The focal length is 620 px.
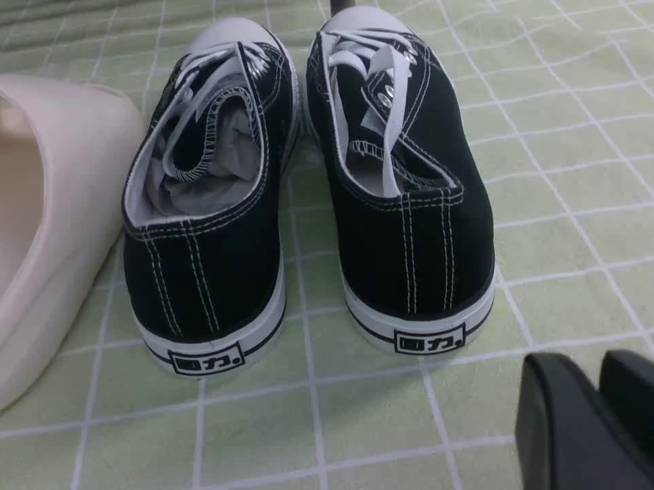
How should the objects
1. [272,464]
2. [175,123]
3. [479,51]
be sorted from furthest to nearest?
[479,51] > [175,123] > [272,464]

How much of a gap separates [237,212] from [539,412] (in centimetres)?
15.7

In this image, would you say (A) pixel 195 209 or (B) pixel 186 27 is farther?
(B) pixel 186 27

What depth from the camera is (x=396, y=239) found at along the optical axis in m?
0.233

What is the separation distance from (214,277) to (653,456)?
176 mm

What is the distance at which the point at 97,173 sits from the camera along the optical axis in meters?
0.333

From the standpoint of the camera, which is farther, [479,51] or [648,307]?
[479,51]

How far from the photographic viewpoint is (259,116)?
0.273m

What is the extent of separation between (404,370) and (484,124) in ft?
0.647

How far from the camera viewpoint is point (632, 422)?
0.102m

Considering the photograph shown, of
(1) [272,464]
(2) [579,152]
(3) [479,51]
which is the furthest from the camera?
(3) [479,51]

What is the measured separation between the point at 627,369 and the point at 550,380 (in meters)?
0.015

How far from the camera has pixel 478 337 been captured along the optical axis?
0.273 m

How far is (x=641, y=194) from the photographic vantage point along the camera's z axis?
330mm

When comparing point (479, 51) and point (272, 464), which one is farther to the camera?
point (479, 51)

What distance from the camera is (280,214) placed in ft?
1.149

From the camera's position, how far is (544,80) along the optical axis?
1.402 feet

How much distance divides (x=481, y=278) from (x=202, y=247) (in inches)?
4.39

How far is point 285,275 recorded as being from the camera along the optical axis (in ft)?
1.031

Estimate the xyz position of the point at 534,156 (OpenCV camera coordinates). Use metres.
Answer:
(0.122, -0.052, 0.366)

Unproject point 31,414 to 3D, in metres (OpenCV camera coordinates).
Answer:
(-0.128, 0.074, 0.267)

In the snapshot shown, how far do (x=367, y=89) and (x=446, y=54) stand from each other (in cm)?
22.7

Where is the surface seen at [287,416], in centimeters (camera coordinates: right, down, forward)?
(-1.6, 7.1, 25.3)
